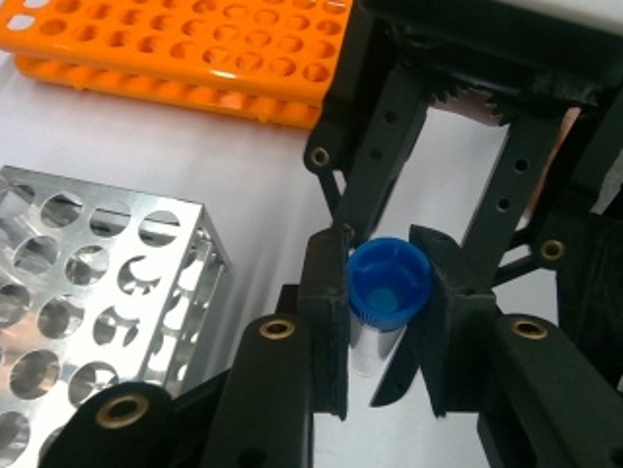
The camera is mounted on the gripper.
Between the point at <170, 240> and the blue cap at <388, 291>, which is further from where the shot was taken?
the point at <170, 240>
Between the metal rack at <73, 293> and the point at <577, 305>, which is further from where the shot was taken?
the point at <577, 305>
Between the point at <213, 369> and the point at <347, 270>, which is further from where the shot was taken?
the point at <213, 369>
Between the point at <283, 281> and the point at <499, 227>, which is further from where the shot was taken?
the point at <283, 281>
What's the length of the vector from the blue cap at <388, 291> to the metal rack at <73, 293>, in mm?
150 mm
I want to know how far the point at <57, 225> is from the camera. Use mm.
202 mm
